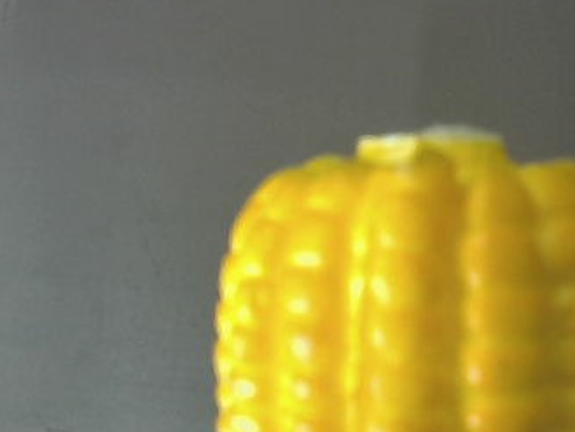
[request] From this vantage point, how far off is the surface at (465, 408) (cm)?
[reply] 9.1 cm
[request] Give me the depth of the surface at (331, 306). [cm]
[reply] 9.4 cm
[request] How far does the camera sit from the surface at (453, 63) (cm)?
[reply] 20.5 cm
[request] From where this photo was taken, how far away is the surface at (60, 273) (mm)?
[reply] 227 mm
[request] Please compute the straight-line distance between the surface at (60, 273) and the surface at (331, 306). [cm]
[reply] 14.9 cm
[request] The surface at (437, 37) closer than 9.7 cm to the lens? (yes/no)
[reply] no
